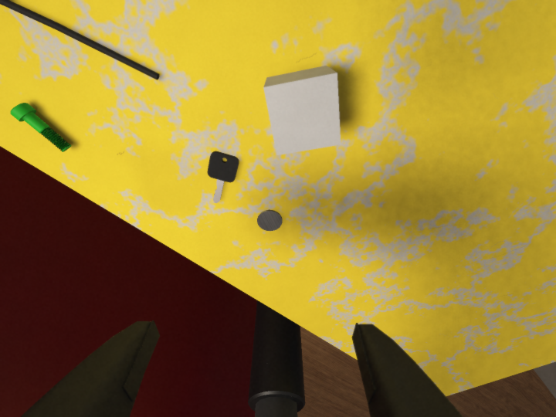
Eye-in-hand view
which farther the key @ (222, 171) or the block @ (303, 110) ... The key
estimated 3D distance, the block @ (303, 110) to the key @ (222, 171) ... 3 inches
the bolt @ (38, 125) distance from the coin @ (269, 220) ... 7 inches
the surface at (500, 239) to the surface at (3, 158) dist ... 32 inches
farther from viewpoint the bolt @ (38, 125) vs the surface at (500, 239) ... The surface at (500, 239)
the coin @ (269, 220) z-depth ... 9 inches
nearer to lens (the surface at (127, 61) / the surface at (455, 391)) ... The surface at (127, 61)
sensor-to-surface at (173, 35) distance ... 6 inches
